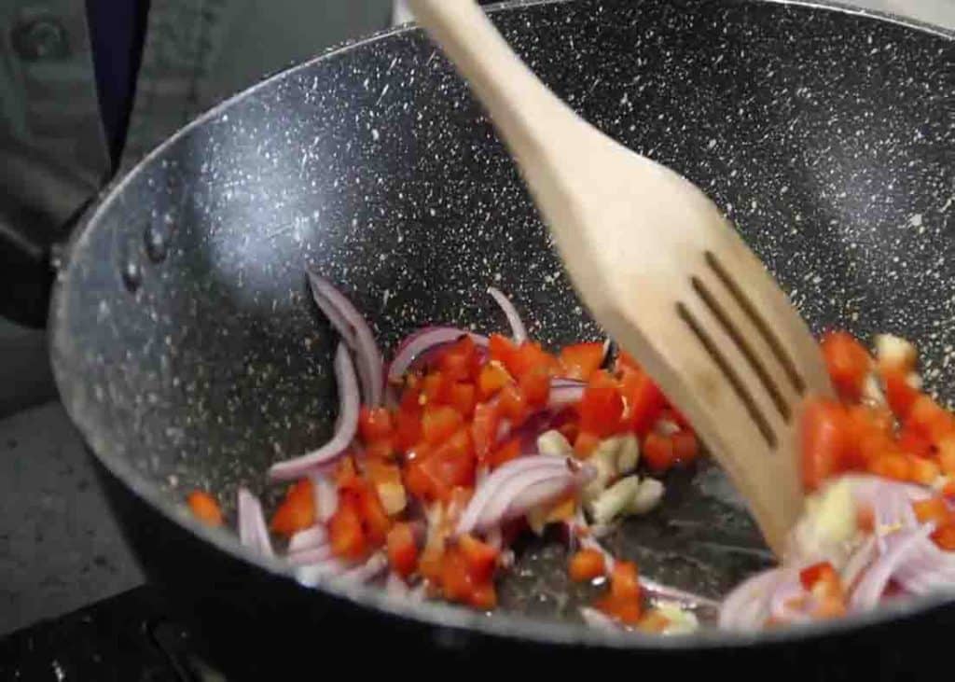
The estimated width of the chopped garlic at [828, 522] is 1.5 cm.
The picture puts the sliced red onion at [340, 432] at a depth of 58.1 cm.
Physically, the diced red bell pepper at [823, 441] is about 2.4 cm in length.
Measured from the camera, the diced red bell pepper at [823, 441] is 54.3 cm away.
The longest measurement of the chopped garlic at [828, 522] is around 2.1 cm.
